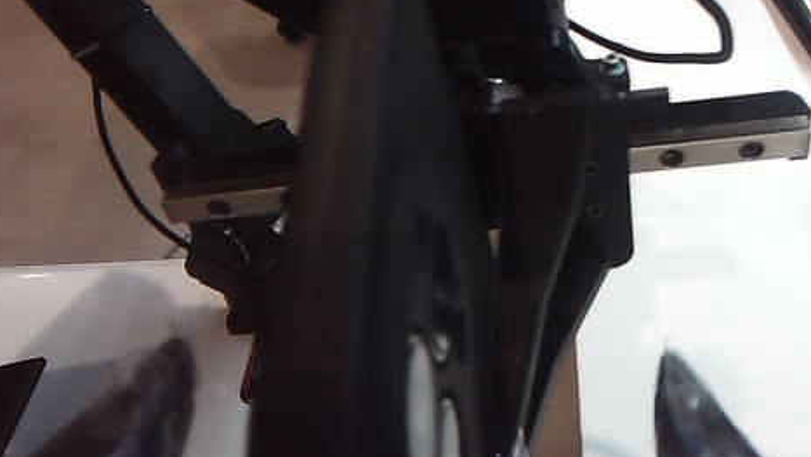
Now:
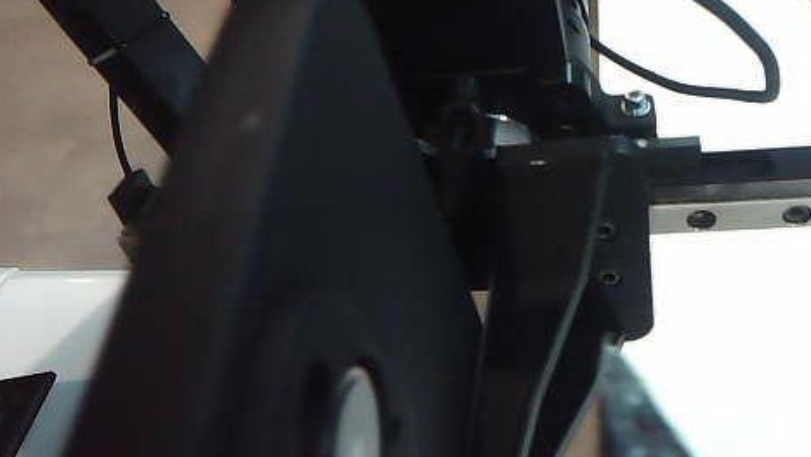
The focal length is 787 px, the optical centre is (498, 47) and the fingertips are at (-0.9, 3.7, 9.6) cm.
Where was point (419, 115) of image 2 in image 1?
[446, 66]
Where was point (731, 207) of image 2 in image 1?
[696, 146]
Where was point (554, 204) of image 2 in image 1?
[550, 146]
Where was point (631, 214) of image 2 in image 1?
[613, 155]
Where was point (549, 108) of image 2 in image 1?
[539, 69]
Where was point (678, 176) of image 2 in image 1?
[651, 122]
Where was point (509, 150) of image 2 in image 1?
[510, 102]
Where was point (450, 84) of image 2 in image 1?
[455, 52]
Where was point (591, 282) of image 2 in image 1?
[582, 212]
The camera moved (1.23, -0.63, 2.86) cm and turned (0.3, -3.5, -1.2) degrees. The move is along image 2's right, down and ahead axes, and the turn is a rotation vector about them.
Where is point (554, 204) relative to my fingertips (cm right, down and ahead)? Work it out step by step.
Same point in image 1: (550, 146)
Lens distortion: small
With the camera's turn undone = (550, 146) rotated by (-0.3, 3.5, 1.2) degrees = (596, 152)
Disparity in y = 152 - 204 = -52 px
Pixels from centre = 152 - 47 = 105 px
Depth = (focal length * move down - pixels from centre * move ahead) / disparity = (787 * (-0.63) - 105 * 2.86) / (-52) = (-495.81 - 300.3) / (-52) = -796.11 / (-52) = 15.3 cm
Right of the camera = (x - centre x) * depth / focal length = (554 - 498) * 15.3 / 787 = 1.1 cm
Down from the camera = (y - centre y) * depth / focal length = (204 - 47) * 15.3 / 787 = 3.1 cm
From the fingertips = (right, down, depth) - fingertips = (1.1, 3.1, 15.3) - (-0.9, 3.7, 9.6) = (2.0, -0.6, 5.7) cm
Between the fingers? no
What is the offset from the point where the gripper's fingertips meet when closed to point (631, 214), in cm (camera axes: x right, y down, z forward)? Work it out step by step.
Same point in image 1: (613, 155)
Lens distortion: small
With the camera's turn undone = (613, 155) rotated by (-0.3, 3.5, 1.2) degrees = (660, 163)
Disparity in y = 163 - 214 = -51 px
Pixels from centre = 163 - 47 = 116 px
Depth = (focal length * move down - pixels from centre * move ahead) / disparity = (787 * (-0.63) - 116 * 2.86) / (-51) = (-495.81 - 331.76) / (-51) = -827.57 / (-51) = 16.2 cm
Right of the camera = (x - centre x) * depth / focal length = (631 - 498) * 16.2 / 787 = 2.7 cm
Down from the camera = (y - centre y) * depth / focal length = (214 - 47) * 16.2 / 787 = 3.4 cm
From the fingertips = (right, down, depth) - fingertips = (2.7, 3.4, 16.2) - (-0.9, 3.7, 9.6) = (3.6, -0.3, 6.6) cm
Between the fingers? no
